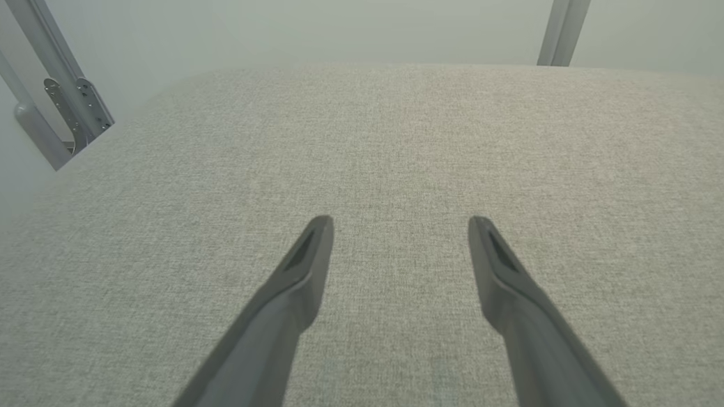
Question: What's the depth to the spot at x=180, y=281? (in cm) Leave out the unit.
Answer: 18.5

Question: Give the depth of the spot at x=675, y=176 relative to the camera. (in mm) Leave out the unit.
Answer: 210

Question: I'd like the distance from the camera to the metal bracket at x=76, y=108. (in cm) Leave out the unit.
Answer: 79.2

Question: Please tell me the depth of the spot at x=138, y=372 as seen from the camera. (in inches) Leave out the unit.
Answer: 6.1

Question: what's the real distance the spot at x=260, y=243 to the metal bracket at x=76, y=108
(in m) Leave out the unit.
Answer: 0.865

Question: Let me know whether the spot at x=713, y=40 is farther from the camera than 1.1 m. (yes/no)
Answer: No.

